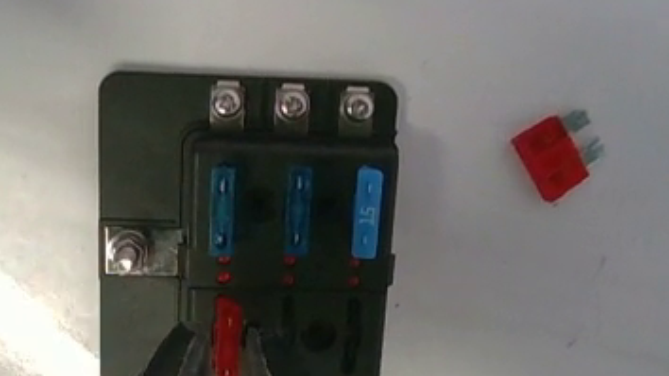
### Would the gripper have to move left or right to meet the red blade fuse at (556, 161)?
right

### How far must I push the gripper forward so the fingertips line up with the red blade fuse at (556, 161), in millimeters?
52

